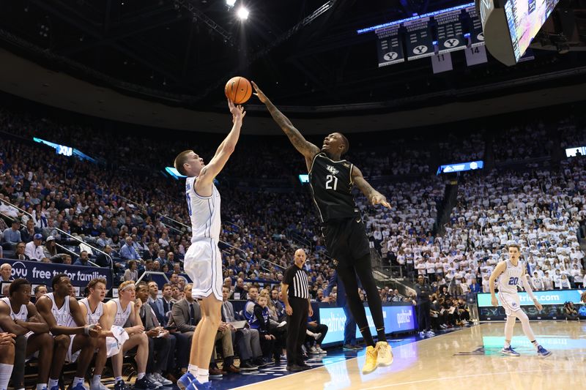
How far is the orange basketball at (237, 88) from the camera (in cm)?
468.0
